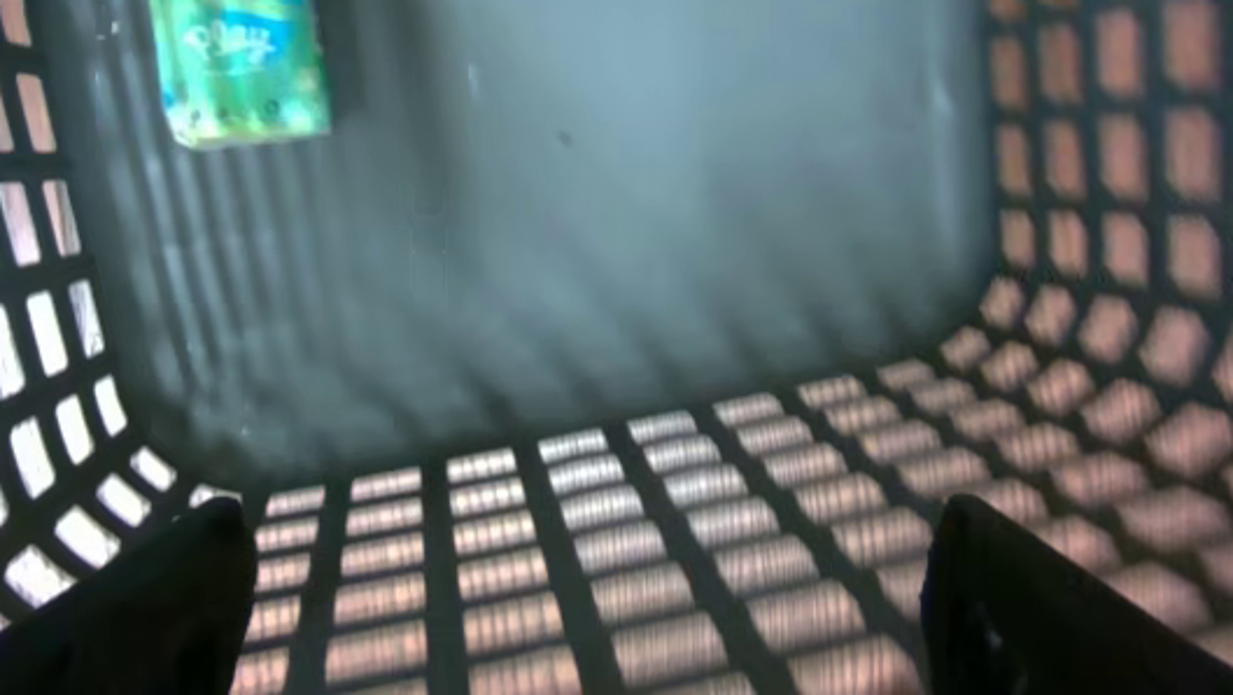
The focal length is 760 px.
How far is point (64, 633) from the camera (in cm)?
6.4
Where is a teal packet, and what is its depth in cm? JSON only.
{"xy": [241, 64], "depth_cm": 25.3}
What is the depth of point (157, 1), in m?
0.248
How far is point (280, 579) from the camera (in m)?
0.237
